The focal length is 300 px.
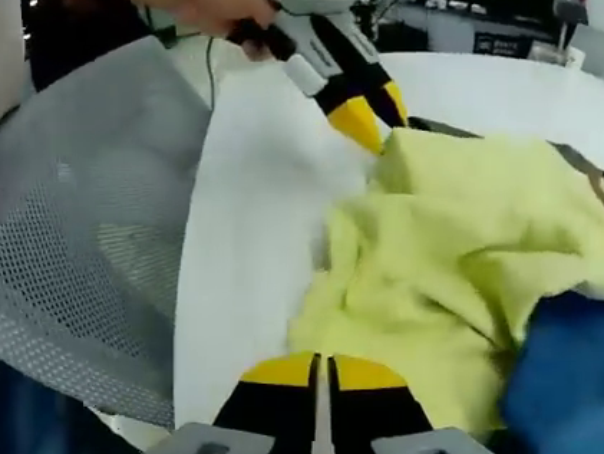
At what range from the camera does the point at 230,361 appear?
16.0cm

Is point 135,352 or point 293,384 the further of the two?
point 135,352

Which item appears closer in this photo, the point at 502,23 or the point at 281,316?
the point at 281,316

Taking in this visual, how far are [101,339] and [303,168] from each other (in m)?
0.23

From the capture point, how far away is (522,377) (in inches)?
4.37

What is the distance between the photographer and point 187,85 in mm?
402

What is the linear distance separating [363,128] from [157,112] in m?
0.24

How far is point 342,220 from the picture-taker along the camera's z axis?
0.18 m

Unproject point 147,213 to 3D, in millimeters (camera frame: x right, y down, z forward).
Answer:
(-127, -10, 227)

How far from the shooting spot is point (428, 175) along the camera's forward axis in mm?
198

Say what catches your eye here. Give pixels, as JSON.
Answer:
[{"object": "grey mesh chair", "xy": [72, 243]}]

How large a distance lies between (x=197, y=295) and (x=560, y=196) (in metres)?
0.31

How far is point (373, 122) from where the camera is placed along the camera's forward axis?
215 mm

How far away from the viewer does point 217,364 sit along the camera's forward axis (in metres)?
0.16

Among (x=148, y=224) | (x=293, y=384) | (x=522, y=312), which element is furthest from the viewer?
(x=148, y=224)

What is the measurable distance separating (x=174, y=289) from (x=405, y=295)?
16.5 cm

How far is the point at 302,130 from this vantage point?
1.142 feet

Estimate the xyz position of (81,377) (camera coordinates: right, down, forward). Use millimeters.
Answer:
(-110, 75, 107)
